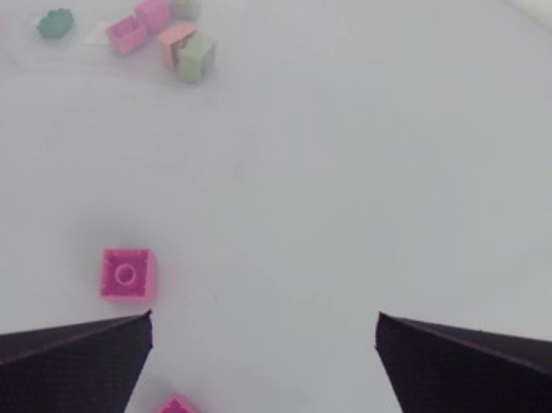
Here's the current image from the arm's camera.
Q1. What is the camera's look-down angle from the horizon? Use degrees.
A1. 63

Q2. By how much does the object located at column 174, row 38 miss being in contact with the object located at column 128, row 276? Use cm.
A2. 17.2

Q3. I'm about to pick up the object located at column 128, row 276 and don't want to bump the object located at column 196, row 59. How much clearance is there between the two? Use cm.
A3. 16.2

